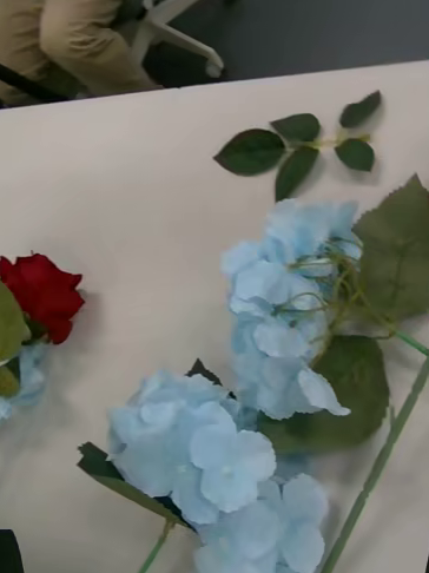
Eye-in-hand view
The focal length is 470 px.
### I'm wondering how far the point at [104, 201] is from the point at [70, 40]. I need it in cm. Roughly is fine.
~88 cm

### Which object, the point at [318, 469] or the point at [262, 541], has more distance to the camera?
the point at [318, 469]

### What's the range from the camera to the point at [104, 201]? I need it in cm. Roughly is fine.
~52 cm

